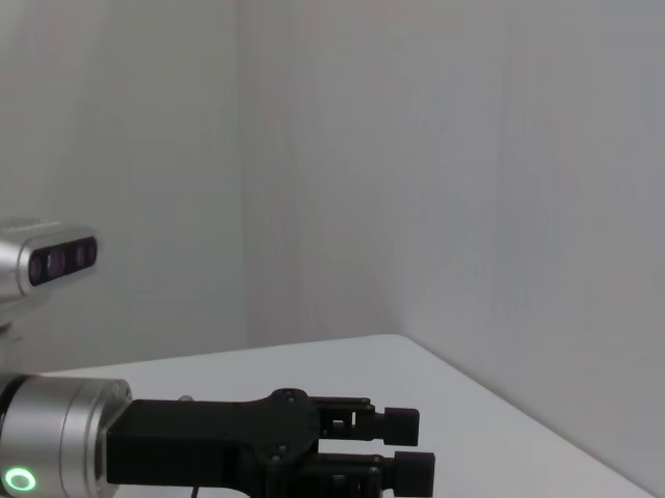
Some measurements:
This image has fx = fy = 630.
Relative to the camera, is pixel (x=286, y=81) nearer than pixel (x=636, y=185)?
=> Nope
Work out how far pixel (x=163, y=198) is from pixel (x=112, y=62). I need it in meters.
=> They're about 0.31 meters apart.
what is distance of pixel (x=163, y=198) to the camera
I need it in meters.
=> Approximately 1.44 meters.
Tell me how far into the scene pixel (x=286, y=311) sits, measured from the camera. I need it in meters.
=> I'd estimate 1.22 meters.
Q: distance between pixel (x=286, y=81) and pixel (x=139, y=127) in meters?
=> Around 0.45 meters.
